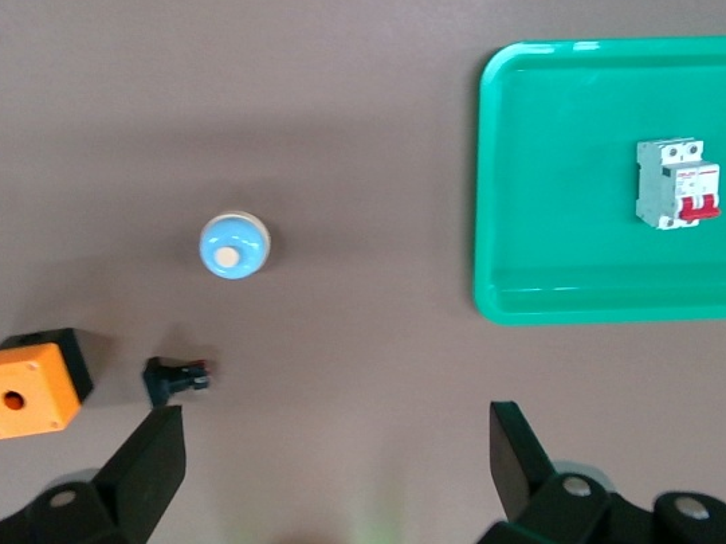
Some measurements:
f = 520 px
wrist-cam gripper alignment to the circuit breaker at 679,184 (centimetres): right 27.2, up 6.1
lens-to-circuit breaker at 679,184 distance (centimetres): 43.2
